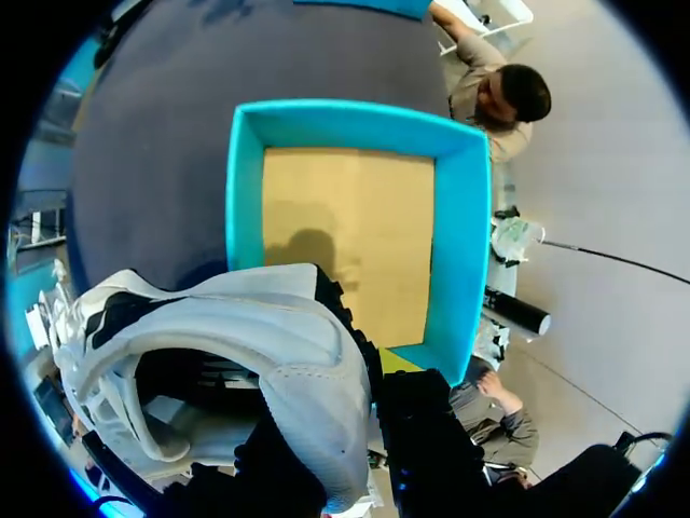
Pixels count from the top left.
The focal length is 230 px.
The point at column 391, row 205 has a depth from the camera of 0.358m.
Measured from the camera, the point at column 199, row 113 is 0.253m away.
Depth-wise, the point at column 357, row 210 exceeds the open shoebox located at column 247, row 194 by 0.119m.
